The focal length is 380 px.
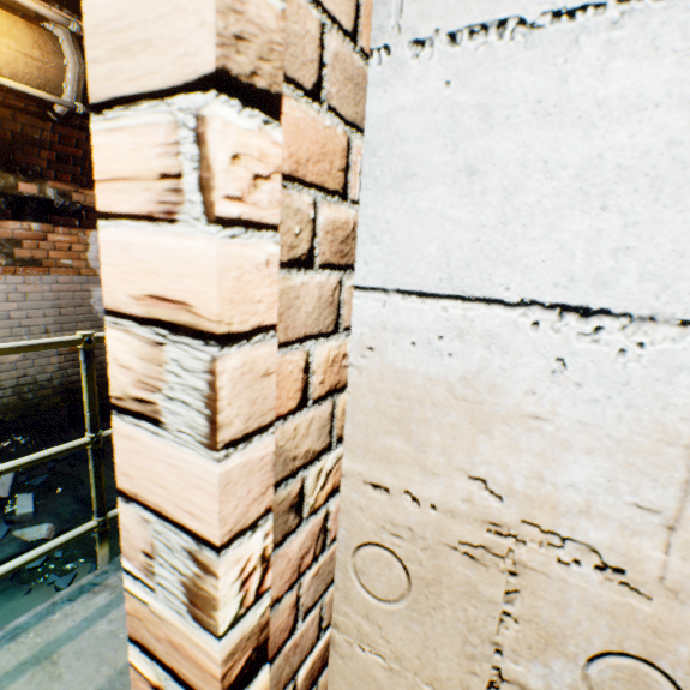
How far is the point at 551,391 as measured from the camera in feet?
1.63

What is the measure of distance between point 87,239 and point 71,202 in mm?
436

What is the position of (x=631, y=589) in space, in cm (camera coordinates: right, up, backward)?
(37, -32, -48)

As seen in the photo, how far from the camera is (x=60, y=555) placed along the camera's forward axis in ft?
10.5

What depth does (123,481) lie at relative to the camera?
477 mm

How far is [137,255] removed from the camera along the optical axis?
40 cm

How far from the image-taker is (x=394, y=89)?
55cm

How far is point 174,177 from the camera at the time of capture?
1.16 ft

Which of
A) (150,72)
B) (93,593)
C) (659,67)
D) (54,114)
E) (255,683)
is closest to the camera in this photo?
(150,72)

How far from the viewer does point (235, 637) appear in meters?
0.45

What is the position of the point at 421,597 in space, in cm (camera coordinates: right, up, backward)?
(13, -43, -64)

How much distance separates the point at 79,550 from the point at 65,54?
12.6 feet

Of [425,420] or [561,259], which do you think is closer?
[561,259]

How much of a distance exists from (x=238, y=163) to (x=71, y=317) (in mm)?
5343

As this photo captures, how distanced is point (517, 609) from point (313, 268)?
0.58 meters

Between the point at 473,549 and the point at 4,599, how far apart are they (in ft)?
13.0

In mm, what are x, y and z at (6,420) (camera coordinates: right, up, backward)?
(-3671, -825, -4282)

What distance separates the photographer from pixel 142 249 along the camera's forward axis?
0.39m

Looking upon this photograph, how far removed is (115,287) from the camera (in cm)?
42

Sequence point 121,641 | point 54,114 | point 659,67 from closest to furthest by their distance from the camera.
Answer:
point 659,67
point 121,641
point 54,114

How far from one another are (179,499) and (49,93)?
3.44m

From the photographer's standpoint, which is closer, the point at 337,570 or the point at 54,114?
the point at 337,570

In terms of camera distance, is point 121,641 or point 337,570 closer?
point 337,570
